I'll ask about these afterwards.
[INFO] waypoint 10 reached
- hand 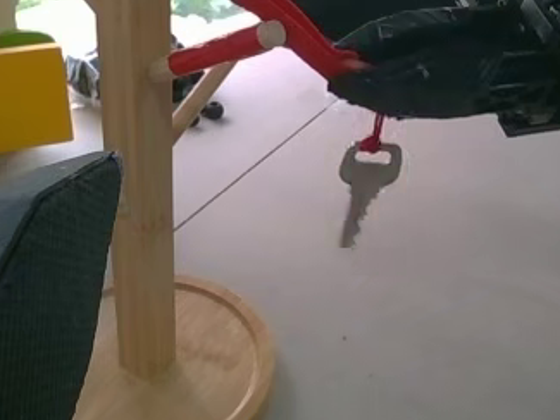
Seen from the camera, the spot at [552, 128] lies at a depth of 0.249 m.
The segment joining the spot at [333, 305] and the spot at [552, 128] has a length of 0.184 m.
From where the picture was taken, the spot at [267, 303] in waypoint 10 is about 0.393 m away.
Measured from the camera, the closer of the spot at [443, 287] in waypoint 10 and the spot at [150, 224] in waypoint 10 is the spot at [150, 224] in waypoint 10.
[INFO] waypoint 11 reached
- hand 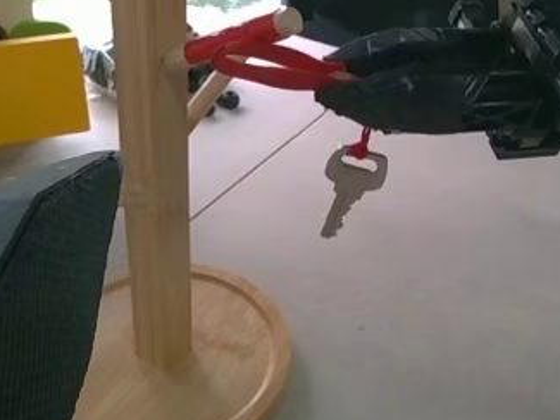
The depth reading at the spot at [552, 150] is 0.249 m.
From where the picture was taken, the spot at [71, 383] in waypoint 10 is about 0.082 m away.
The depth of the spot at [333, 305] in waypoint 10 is 0.396 m.
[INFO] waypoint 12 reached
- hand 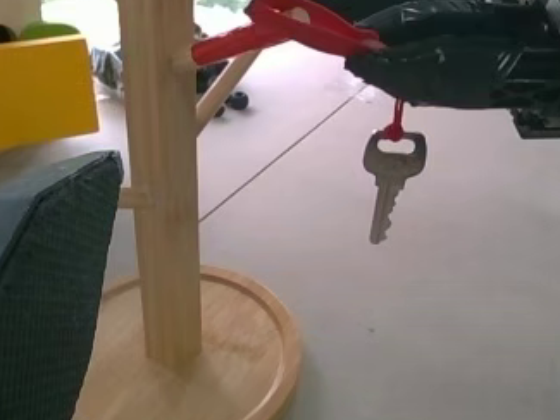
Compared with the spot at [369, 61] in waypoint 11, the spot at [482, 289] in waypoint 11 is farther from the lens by 0.180 m.
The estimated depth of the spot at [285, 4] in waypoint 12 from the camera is 0.205 m.
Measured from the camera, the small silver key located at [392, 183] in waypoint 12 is 0.279 m away.
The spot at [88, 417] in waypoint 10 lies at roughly 0.312 m from the camera.
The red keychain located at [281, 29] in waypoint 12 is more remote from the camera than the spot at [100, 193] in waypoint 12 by 0.112 m.
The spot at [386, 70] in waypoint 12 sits 0.215 m from the camera.
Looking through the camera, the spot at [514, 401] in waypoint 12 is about 0.336 m away.
